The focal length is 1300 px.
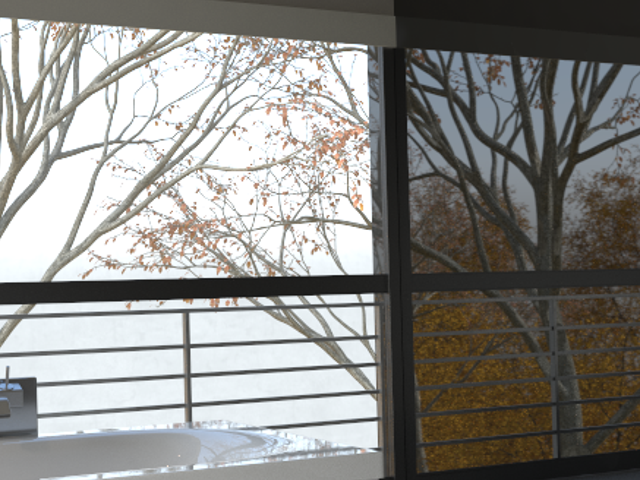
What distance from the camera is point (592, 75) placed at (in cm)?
496

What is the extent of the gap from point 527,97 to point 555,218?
538 millimetres

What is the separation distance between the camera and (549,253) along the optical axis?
17.1 feet

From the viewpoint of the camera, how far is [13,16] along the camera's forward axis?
216 inches

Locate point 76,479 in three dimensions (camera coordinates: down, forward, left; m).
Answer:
(0.67, 3.66, 0.68)

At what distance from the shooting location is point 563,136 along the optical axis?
5.12 m

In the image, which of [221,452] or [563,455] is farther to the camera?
[563,455]

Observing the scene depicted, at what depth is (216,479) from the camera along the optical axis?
3.80 m

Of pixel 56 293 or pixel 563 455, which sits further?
pixel 56 293

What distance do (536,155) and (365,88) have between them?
3.51m

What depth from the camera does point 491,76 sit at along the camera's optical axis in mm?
5576

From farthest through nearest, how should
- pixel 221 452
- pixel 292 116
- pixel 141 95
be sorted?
1. pixel 292 116
2. pixel 141 95
3. pixel 221 452

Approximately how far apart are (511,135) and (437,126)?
605mm

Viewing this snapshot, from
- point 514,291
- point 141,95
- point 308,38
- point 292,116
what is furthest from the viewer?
point 292,116

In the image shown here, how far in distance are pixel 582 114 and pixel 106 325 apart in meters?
3.29

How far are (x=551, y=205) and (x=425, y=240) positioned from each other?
99 centimetres

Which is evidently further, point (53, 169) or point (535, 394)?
point (53, 169)

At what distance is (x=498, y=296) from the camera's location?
5532 mm

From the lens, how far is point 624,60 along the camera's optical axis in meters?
4.79

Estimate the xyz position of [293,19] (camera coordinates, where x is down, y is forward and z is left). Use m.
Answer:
(-1.02, 6.07, 0.12)

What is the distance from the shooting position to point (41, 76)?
57.4 ft

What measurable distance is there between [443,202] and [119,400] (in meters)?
2.39

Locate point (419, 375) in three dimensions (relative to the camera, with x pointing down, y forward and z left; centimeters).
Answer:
(64, 613, -47)
